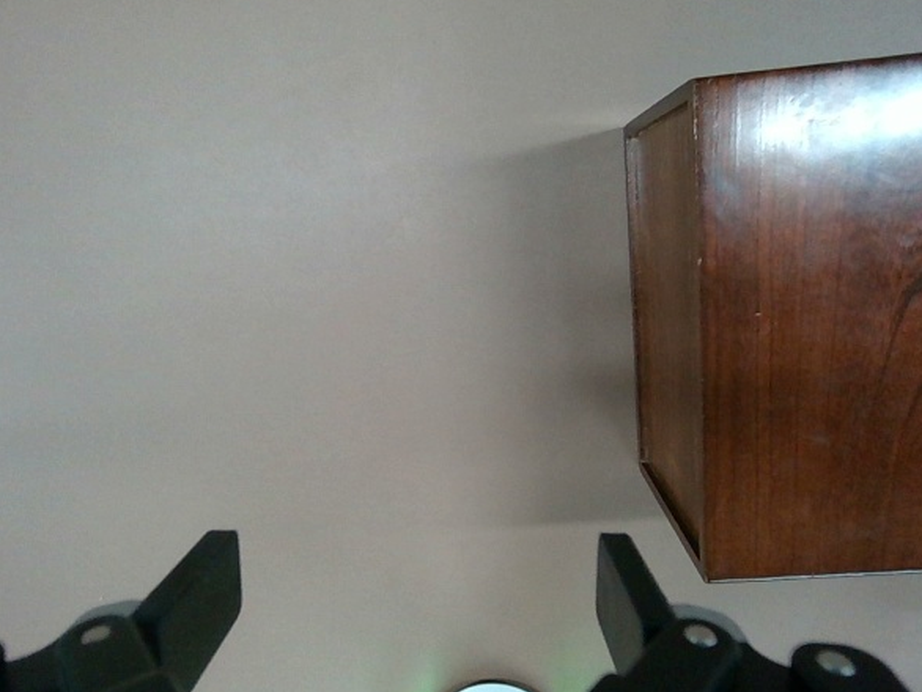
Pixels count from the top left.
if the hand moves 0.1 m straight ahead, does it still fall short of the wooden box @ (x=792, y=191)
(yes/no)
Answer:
yes
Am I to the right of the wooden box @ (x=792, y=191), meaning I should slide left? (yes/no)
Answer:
no
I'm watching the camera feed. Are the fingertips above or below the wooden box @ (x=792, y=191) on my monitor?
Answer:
below
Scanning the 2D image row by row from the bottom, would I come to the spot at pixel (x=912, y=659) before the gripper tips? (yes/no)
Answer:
yes
